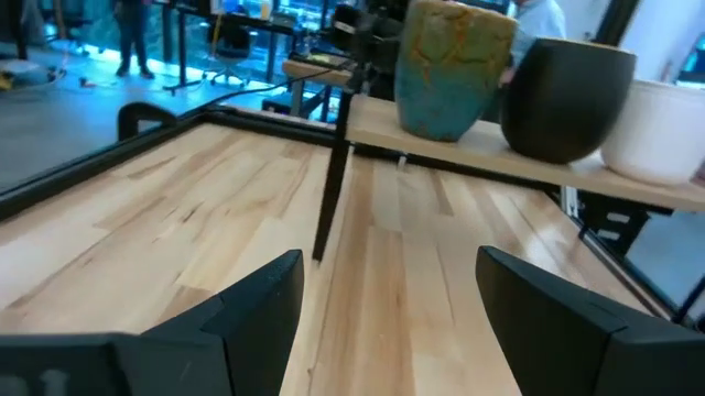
Out of the yellow-lined dark mug at [568, 87] and the plain white cylinder at [654, 144], the TCP is closer to the yellow-lined dark mug.
